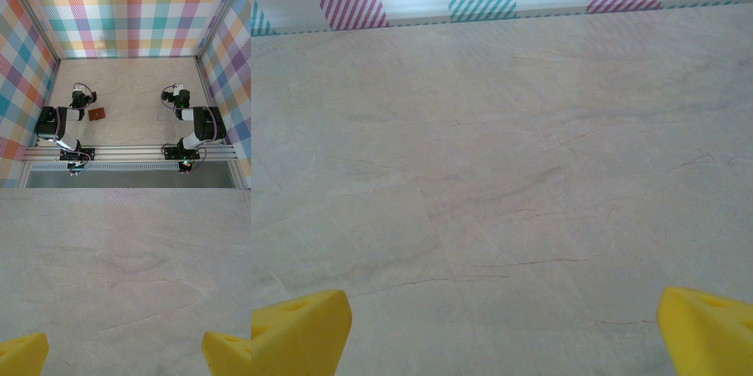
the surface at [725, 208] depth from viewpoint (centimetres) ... 18.1
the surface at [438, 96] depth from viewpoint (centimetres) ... 28.3
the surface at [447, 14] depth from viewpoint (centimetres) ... 38.8
